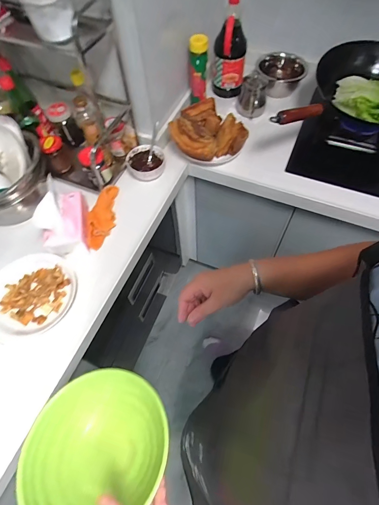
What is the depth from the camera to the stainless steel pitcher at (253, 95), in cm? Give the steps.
Opposite edges: (256, 71), (245, 117)
Actual size parallel to the image plane ≈ 15.7 cm
Size in pixels = √((256 - 245)² + (117 - 71)²) = 47 px
Focal length ≈ 300 px
Depth = focal length × actual size / size in pixels = 300 × 15.7 / 47 = 100.2 cm
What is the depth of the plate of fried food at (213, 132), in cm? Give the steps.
Opposite edges: (183, 109), (233, 158)
Actual size parallel to the image plane ≈ 21.0 cm
Size in pixels = √((233 - 183)² + (158 - 109)²) = 70 px
Depth = focal length × actual size / size in pixels = 300 × 21.0 / 70 = 90.0 cm
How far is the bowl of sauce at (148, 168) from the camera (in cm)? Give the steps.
Opposite edges: (125, 163), (165, 163)
Actual size parallel to the image plane ≈ 12.0 cm
Size in pixels = 165 - 125 = 40 px
Depth = focal length × actual size / size in pixels = 300 × 12.0 / 40 = 90.0 cm
